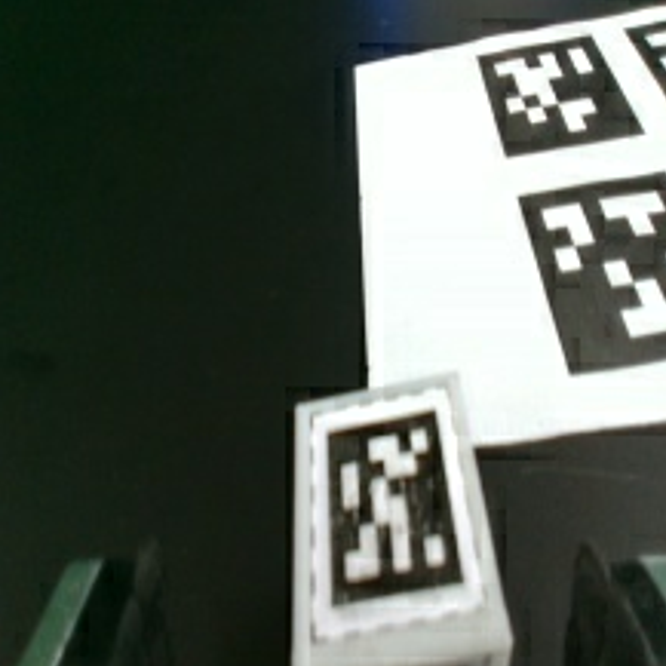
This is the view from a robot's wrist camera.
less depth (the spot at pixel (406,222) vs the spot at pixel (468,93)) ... spot at pixel (406,222)
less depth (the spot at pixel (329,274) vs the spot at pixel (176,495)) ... spot at pixel (176,495)
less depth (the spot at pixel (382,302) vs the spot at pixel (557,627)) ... spot at pixel (557,627)
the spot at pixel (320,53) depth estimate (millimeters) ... 231
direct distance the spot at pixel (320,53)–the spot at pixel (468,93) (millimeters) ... 73
